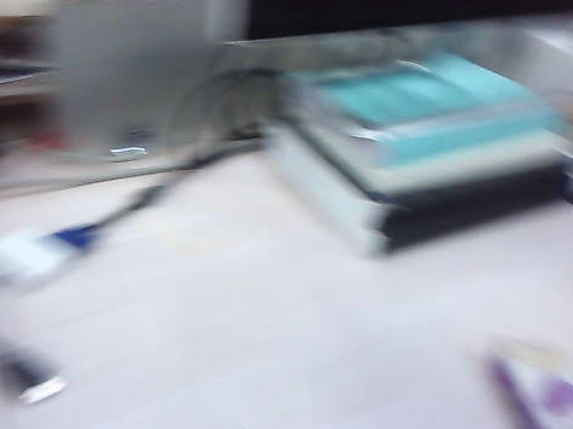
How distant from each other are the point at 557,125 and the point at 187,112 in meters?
0.412

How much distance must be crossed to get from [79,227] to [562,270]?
0.449m

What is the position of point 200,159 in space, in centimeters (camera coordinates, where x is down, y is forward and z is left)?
(-6.1, 61.5, 9.6)

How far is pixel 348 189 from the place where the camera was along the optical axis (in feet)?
1.732

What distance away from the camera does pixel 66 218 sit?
50.6cm

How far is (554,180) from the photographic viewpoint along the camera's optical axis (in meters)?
0.602

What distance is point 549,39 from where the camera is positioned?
750 millimetres

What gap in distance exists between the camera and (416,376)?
39.4 centimetres

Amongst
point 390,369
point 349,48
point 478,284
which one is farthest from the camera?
point 349,48

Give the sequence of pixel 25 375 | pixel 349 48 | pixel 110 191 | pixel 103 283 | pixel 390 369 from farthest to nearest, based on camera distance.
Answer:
pixel 349 48 > pixel 110 191 > pixel 103 283 > pixel 390 369 > pixel 25 375

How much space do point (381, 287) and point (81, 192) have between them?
30.7cm

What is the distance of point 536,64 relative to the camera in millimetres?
764

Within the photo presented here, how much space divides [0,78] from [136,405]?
1.298ft

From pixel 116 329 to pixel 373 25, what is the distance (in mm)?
332

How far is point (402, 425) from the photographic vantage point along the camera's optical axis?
1.172 ft

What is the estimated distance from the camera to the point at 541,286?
0.500 m

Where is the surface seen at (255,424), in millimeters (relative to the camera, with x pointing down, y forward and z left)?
(136, 346, 20)

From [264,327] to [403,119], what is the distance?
246mm

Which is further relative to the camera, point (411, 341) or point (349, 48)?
point (349, 48)

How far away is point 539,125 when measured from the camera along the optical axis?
0.598m

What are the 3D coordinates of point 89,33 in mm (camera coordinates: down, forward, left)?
(-170, 526, 185)

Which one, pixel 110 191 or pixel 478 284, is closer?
pixel 478 284

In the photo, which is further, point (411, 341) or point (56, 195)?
point (56, 195)
